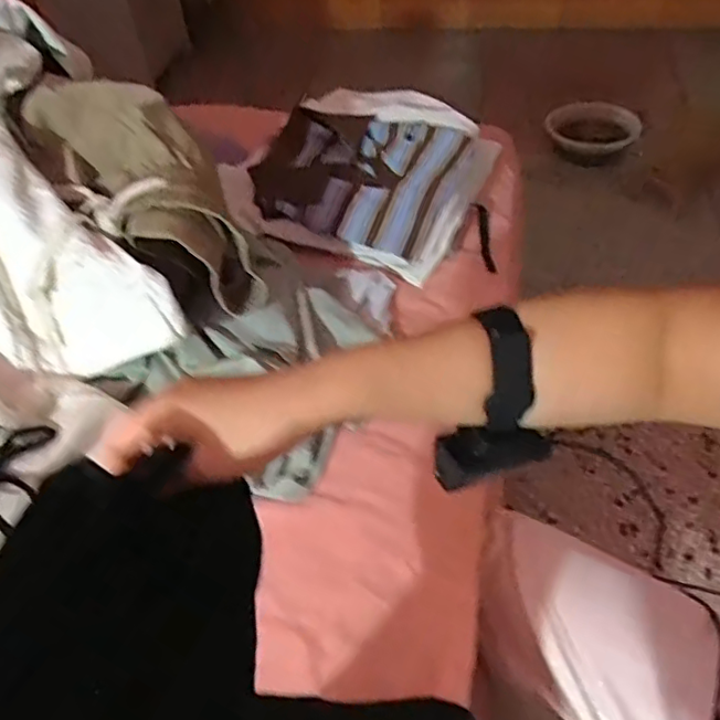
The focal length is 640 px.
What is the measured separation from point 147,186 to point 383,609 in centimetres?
44.5

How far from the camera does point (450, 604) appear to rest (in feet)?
1.912

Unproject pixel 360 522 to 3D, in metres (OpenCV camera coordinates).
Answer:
(0.001, 0.158, 0.622)

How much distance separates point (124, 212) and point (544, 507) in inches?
35.48

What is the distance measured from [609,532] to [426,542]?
2.190 ft

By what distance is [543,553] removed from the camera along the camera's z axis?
63.2 centimetres

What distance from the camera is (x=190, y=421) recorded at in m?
0.334

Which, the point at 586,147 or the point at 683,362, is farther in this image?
the point at 586,147

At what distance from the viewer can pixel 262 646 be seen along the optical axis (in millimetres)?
554

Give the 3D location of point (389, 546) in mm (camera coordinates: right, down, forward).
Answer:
(28, 177, 610)

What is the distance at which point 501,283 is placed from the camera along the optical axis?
82.8 cm

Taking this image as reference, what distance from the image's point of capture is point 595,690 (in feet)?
1.835

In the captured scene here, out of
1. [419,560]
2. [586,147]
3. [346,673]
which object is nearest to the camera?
[346,673]

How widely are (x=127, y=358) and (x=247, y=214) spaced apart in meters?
0.293

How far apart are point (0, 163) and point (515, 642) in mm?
685

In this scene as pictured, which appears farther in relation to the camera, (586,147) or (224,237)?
(586,147)

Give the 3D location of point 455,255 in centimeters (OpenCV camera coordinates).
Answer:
(12.6, -13.8, 85.0)

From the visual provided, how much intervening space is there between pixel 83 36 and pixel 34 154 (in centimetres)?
207.2

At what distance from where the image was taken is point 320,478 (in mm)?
656

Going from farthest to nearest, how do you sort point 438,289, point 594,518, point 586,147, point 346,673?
1. point 586,147
2. point 594,518
3. point 438,289
4. point 346,673

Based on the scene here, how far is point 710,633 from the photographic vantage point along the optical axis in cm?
54.0

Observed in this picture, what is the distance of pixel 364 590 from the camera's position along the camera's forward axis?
0.588 m
